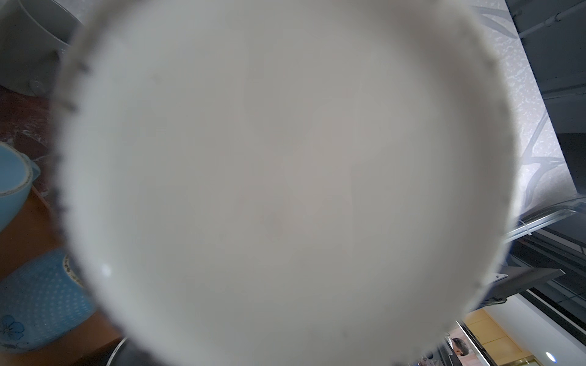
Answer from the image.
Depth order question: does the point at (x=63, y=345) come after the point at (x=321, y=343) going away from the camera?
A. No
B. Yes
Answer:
B
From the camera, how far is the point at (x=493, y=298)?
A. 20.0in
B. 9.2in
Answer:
A
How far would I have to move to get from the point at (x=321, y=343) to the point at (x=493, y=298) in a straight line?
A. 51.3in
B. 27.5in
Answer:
B
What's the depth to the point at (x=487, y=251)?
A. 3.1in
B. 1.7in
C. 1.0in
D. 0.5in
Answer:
B
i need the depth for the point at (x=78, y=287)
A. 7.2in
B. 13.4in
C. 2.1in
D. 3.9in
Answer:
A
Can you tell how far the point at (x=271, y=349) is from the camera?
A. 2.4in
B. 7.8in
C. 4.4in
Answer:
A
